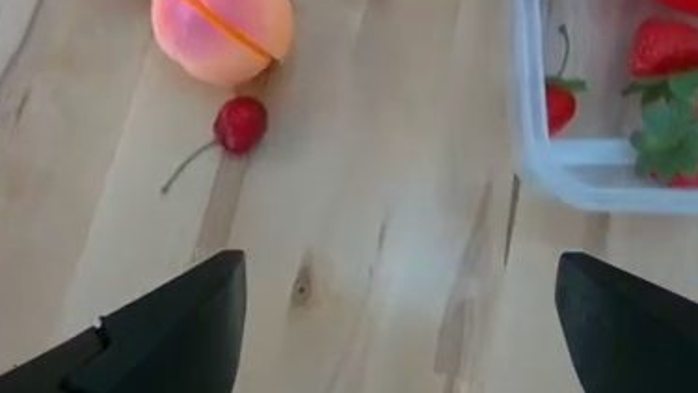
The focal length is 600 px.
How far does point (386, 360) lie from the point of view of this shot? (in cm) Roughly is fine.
around 25 cm
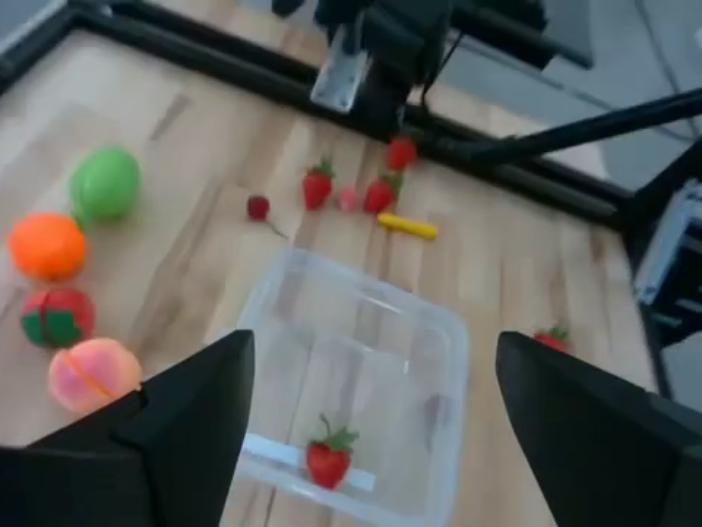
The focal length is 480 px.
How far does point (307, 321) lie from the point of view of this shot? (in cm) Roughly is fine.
around 42 cm
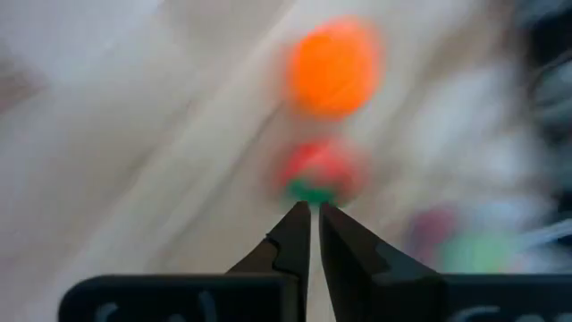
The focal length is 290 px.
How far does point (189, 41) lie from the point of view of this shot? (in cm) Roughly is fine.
around 13 cm
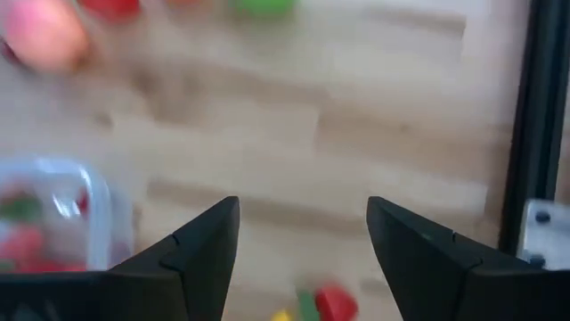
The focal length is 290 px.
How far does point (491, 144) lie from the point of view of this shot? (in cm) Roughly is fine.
around 23 cm
